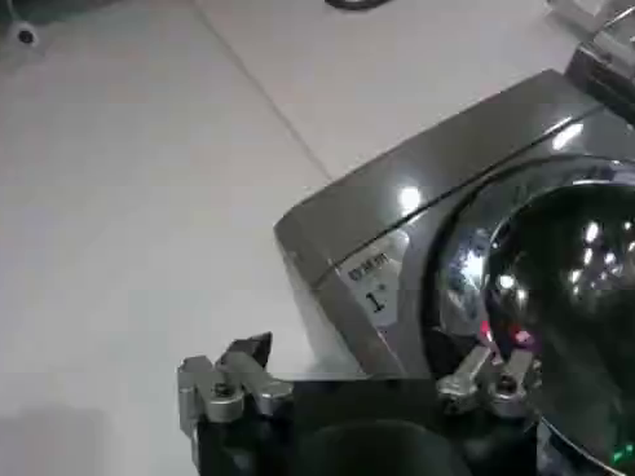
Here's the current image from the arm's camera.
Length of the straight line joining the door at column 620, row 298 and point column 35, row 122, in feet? Straight line: 8.3 ft.
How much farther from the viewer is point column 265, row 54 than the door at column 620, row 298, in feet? My estimate is 5.4 ft.
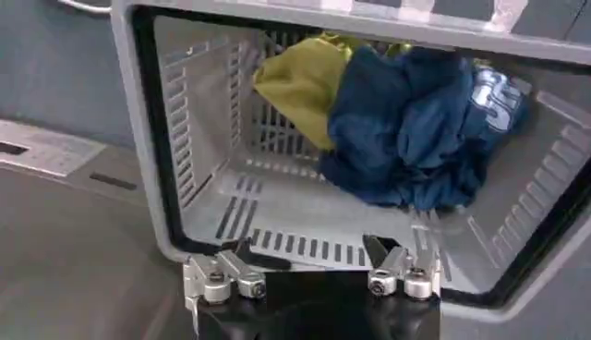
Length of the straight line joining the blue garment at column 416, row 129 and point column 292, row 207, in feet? Straight line: 0.8 ft.
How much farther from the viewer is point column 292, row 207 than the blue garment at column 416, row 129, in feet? My estimate is 0.4 ft.
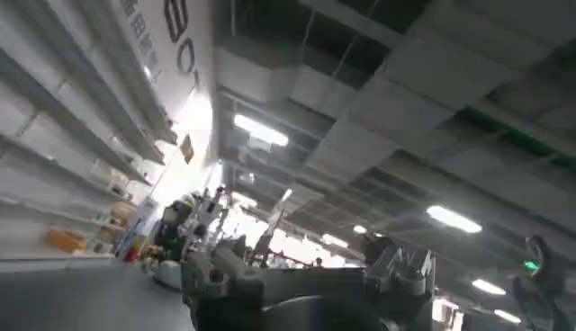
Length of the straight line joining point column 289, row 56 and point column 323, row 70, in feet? Straight line: 2.1 ft.
